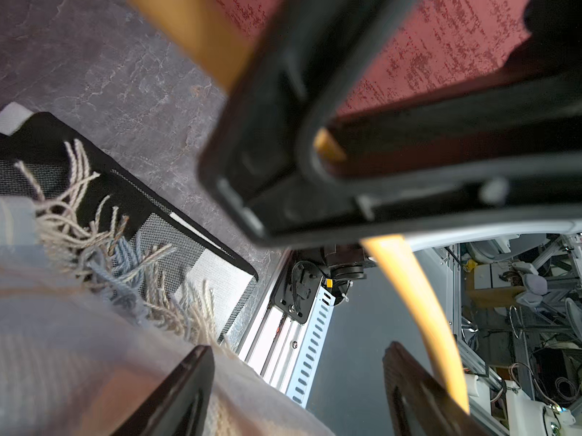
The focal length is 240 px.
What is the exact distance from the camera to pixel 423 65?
0.428 metres

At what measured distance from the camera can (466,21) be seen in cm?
37.0

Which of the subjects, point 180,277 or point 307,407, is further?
point 307,407

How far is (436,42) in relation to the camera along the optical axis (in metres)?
0.400

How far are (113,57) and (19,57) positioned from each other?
0.093 m

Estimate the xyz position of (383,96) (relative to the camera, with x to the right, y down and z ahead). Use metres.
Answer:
(0.188, -0.231, 0.489)

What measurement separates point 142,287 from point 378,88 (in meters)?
0.510

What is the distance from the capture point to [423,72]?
435 mm

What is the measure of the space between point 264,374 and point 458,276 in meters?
0.703

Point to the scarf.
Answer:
[26,302]

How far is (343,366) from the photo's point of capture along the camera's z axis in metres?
0.412

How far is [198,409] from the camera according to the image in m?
0.085

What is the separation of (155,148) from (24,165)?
12.6cm

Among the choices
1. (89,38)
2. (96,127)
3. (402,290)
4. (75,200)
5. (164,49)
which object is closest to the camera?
(402,290)

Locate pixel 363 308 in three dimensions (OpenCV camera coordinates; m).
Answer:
(0.143, 0.166, 0.477)

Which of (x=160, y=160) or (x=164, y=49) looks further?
(x=164, y=49)

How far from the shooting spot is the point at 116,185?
290mm

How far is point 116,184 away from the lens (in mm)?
290
